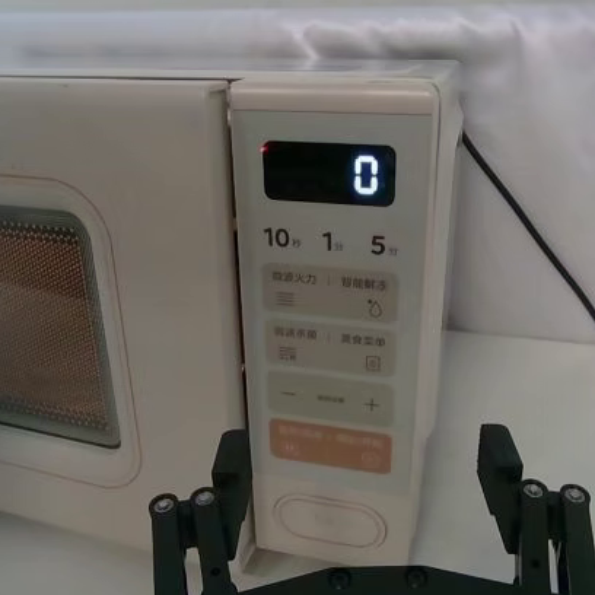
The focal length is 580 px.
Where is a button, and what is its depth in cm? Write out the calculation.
Pixel: (317, 519)
Edge pixels: (275, 512), (386, 530)
Size in pixels = sqrt((386 - 275)^2 + (530 - 512)^2) = 112 px
Physical size ≈ 5.6 cm
Distance from the camera = focal length * physical size / size in pixels = 580 * 5.6 / 112 = 29.0 cm
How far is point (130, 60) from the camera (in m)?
0.532
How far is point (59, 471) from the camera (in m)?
0.317
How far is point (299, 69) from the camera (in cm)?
48.9
